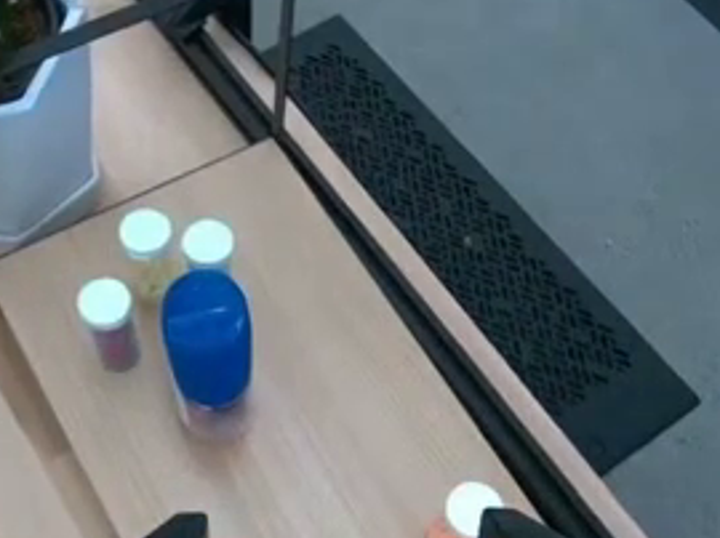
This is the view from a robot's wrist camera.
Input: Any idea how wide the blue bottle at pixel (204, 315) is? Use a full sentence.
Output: The width of the blue bottle at pixel (204, 315) is 36 mm.
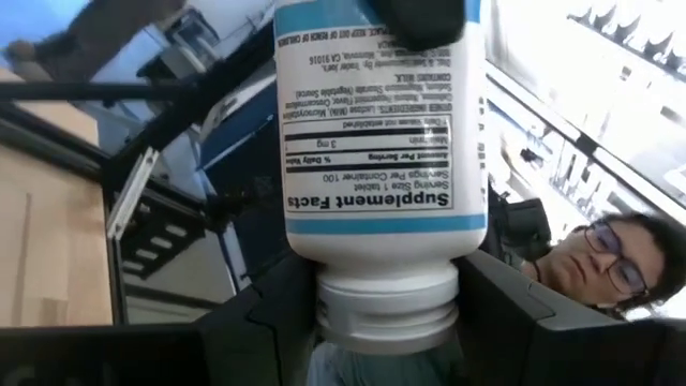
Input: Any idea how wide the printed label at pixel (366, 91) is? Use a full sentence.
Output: The width of the printed label at pixel (366, 91) is 40 mm.
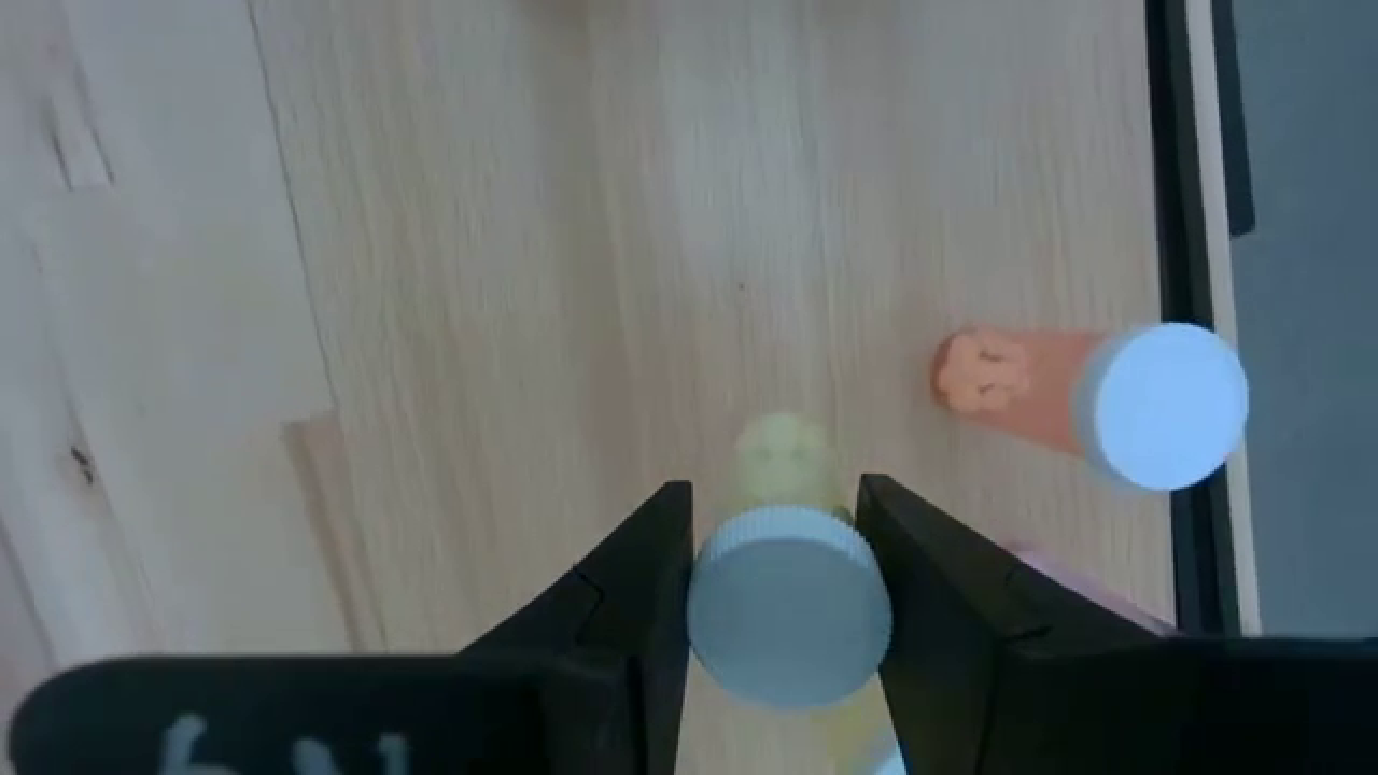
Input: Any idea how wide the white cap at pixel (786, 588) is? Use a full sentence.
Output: The width of the white cap at pixel (786, 588) is 24 mm.
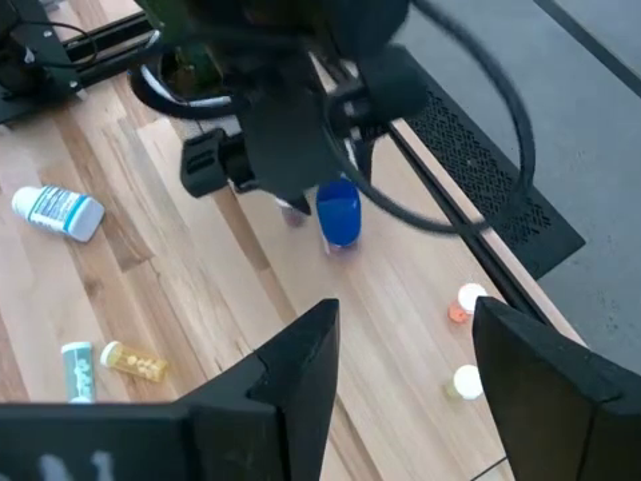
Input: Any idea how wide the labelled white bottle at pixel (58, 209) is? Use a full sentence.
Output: The width of the labelled white bottle at pixel (58, 209) is 49 mm.
